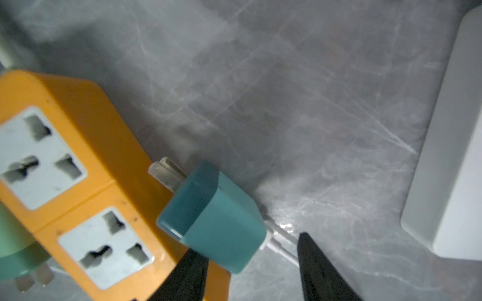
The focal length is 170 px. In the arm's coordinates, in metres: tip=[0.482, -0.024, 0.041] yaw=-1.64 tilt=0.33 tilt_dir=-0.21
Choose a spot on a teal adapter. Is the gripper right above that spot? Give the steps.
Teal adapter: at (216, 219)
Spot straight below the gripper: (248, 218)
Error right in the image ≈ -0.016 m
Error up in the image ≈ 0.022 m
Image right, in the arm's axes = (cos(yaw), sin(yaw)) = (cos(-1.64), sin(-1.64)) = (-0.069, -0.998)
Image up, in the arm's axes = (-sin(yaw), cos(yaw)) = (0.998, -0.069)
Move = error right × image right + error up × image up = -0.016 × (-0.069, -0.998) + 0.022 × (0.998, -0.069) = (0.023, 0.014) m
Target = tip + move = (0.482, -0.024) + (0.023, 0.014) = (0.505, -0.010) m
Distance to move = √(0.023² + 0.014²) = 0.027 m
Lined up (within 0.02 m)? 0.027 ≥ 0.02, so no
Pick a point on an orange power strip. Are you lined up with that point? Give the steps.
Orange power strip: at (65, 169)
Spot straight below the gripper: (248, 218)
Error right in the image ≈ -0.084 m
Error up in the image ≈ 0.042 m
Image right, in the arm's axes = (cos(yaw), sin(yaw)) = (cos(-1.64), sin(-1.64)) = (-0.069, -0.998)
Image up, in the arm's axes = (-sin(yaw), cos(yaw)) = (0.998, -0.069)
Move = error right × image right + error up × image up = -0.084 × (-0.069, -0.998) + 0.042 × (0.998, -0.069) = (0.048, 0.081) m
Target = tip + move = (0.482, -0.024) + (0.048, 0.081) = (0.530, 0.057) m
Distance to move = √(0.048² + 0.081²) = 0.094 m
Lined up (within 0.02 m)? 0.094 ≥ 0.02, so no
